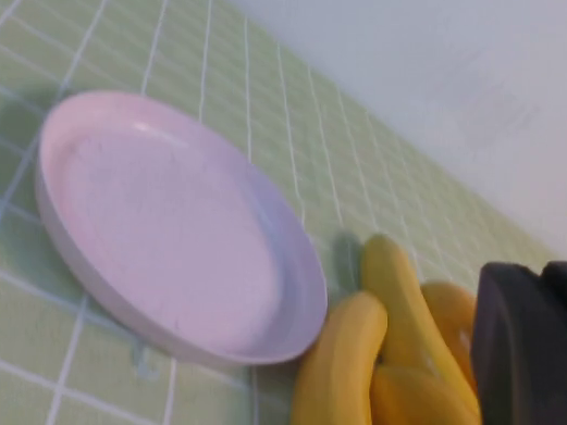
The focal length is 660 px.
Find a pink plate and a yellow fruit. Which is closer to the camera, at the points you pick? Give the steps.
Pink plate: pixel (171, 228), depth ≈ 36.9 cm
Yellow fruit: pixel (333, 380), depth ≈ 32.0 cm
Depths: 32.0 < 36.9
Closer: yellow fruit
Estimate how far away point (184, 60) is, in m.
0.549
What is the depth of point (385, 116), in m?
0.830
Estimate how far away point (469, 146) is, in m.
0.862
